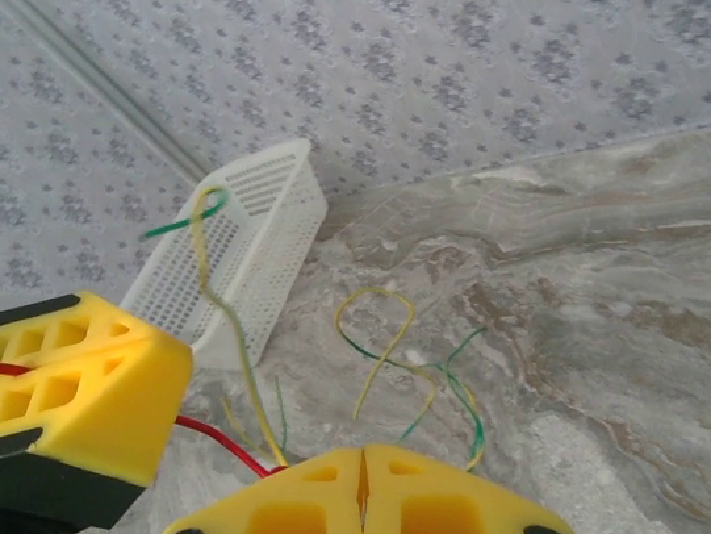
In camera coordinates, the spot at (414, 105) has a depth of 0.61 m.
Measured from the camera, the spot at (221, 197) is 0.86 m away.
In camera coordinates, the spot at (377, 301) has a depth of 0.58 m.
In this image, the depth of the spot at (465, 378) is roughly 0.45 m.
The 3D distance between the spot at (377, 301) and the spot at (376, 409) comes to 0.14 m.
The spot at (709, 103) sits 0.47 m from the camera.
